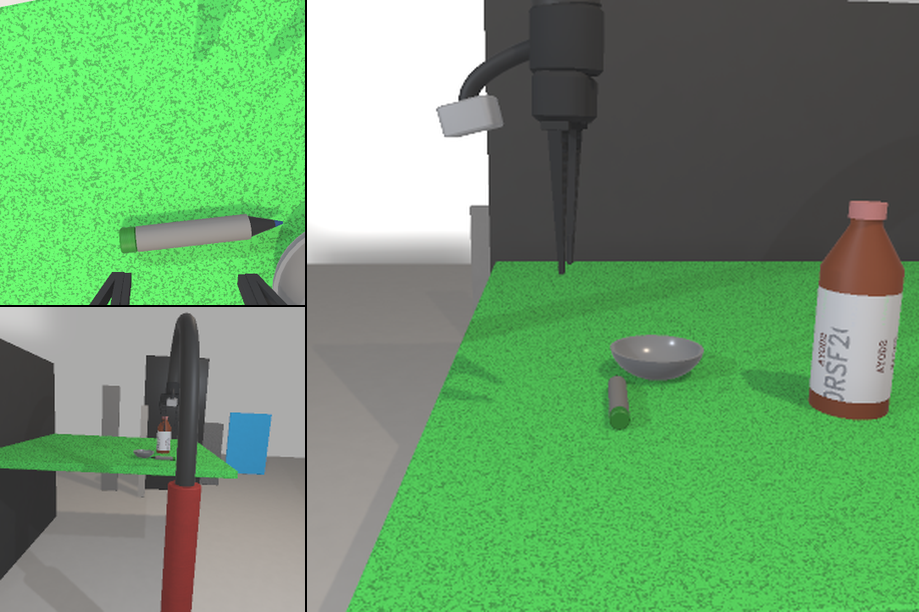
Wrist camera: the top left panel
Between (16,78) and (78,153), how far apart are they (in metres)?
0.059

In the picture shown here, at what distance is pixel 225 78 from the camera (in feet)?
0.739

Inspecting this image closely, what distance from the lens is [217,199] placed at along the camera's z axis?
245 millimetres

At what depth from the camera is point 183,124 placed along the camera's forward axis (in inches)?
9.12

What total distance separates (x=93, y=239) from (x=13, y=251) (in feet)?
0.183

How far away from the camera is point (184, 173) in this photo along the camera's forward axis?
24.0cm

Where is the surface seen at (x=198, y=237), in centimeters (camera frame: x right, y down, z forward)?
(3.0, 5.5, 23.3)

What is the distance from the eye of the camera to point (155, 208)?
0.245 metres

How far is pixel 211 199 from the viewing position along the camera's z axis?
0.245m

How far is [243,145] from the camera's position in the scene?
0.236m

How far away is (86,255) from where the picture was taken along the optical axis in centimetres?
25.2

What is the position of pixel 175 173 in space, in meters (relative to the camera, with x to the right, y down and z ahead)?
(0.015, 0.014, 0.239)

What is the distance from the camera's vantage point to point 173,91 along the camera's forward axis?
226 mm

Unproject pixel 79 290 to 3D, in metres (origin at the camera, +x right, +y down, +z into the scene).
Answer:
(-0.052, 0.098, 0.259)
